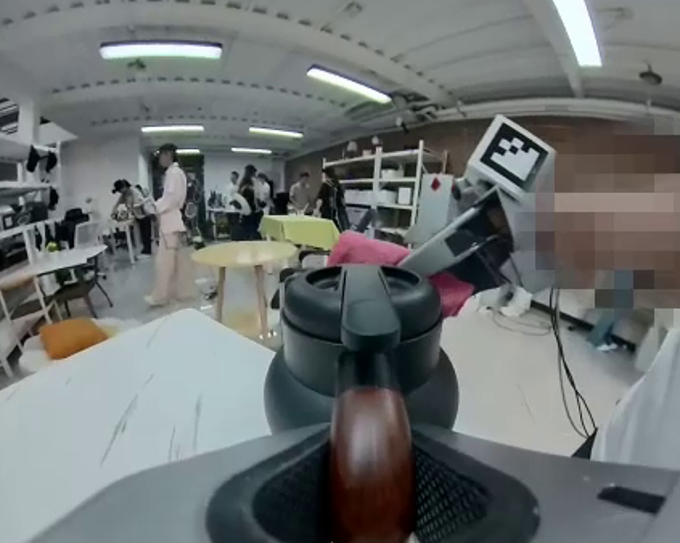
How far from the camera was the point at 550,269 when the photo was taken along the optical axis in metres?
0.192

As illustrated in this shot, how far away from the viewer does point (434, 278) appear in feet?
0.780

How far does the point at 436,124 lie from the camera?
12.067 ft

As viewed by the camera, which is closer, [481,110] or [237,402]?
[237,402]

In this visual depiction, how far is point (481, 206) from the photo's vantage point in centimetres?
20.5

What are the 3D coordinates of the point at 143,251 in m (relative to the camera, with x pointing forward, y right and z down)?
(4.192, -3.859, -0.491)

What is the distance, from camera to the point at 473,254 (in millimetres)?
246

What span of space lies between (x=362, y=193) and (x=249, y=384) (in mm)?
4700

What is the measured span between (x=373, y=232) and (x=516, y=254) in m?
4.429

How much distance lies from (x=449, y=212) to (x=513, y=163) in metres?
3.366

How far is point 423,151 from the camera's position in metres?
3.359

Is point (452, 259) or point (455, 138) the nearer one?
point (452, 259)

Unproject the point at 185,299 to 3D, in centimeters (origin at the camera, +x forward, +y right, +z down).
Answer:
(246.0, -170.0, 27.0)

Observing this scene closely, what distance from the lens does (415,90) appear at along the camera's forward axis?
300.8 cm

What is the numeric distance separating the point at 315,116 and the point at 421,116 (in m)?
2.335

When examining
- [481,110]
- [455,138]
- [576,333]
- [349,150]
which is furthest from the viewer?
[349,150]

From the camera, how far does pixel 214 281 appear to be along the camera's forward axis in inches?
117.43

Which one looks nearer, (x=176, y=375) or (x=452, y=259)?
(x=452, y=259)

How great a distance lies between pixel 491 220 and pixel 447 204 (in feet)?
11.128

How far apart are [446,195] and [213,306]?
3212 millimetres

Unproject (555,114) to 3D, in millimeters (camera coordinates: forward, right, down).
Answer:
(2168, 2634, -2120)

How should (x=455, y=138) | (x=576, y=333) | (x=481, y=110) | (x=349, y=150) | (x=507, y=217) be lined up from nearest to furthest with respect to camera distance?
(x=507, y=217) < (x=576, y=333) < (x=481, y=110) < (x=455, y=138) < (x=349, y=150)

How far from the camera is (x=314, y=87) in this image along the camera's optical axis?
3.661m
